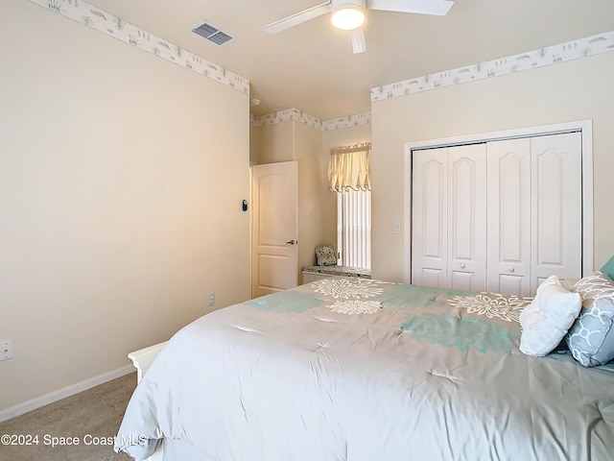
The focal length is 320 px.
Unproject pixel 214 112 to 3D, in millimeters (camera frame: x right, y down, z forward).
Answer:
(-909, -1154, 3182)

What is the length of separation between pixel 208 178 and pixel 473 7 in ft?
8.26

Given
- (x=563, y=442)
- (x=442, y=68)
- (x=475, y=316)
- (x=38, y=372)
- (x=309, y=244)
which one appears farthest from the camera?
(x=309, y=244)

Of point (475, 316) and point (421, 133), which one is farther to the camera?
point (421, 133)

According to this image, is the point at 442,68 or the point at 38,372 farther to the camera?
the point at 442,68

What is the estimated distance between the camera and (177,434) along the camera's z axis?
1.27m

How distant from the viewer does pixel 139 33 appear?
100 inches

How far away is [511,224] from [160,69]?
132 inches

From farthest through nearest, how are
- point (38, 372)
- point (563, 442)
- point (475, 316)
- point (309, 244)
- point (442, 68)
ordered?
1. point (309, 244)
2. point (442, 68)
3. point (38, 372)
4. point (475, 316)
5. point (563, 442)

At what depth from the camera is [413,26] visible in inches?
97.2

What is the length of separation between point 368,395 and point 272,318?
27.3 inches

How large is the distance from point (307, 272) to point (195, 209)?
1827mm

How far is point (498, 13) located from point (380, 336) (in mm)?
2480

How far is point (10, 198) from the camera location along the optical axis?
6.30 feet

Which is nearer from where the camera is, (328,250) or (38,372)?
(38,372)

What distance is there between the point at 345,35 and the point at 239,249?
88.0 inches

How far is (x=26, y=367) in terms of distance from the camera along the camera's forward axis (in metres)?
1.99

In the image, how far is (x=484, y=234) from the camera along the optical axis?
3.06 metres

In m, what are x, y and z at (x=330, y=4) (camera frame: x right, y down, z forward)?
(0.14, -1.33, 1.91)

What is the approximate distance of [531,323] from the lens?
1.18 meters

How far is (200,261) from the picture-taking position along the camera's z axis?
10.1 feet

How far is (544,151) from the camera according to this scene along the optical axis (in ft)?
9.20

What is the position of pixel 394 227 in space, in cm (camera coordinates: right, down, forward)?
(95, -4, 352)
